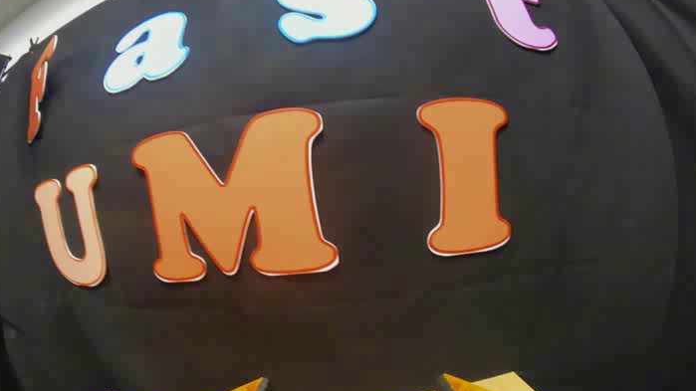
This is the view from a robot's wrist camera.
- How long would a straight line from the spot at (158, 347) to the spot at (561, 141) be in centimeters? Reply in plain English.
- Roughly 94.9 cm.
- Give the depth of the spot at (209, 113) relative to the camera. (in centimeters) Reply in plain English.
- 50.2 cm from the camera.
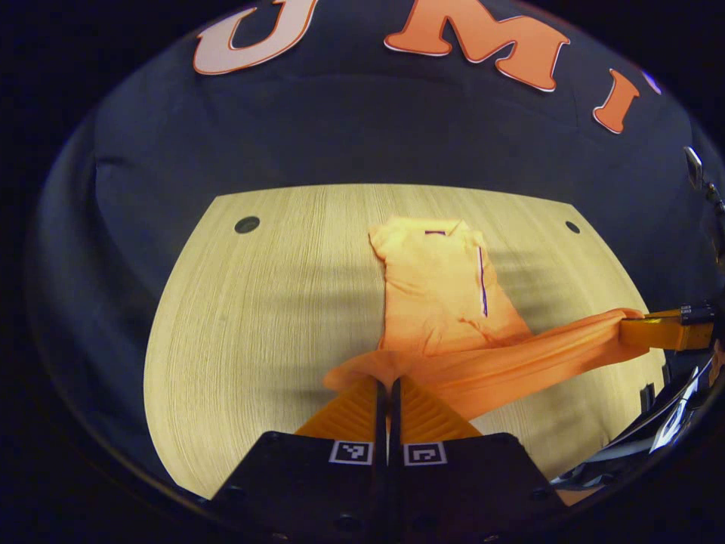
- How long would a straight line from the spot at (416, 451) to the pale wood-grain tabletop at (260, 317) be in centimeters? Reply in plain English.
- Roughly 27.3 cm.
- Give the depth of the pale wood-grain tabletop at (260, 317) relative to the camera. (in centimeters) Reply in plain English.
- 28.8 cm from the camera.
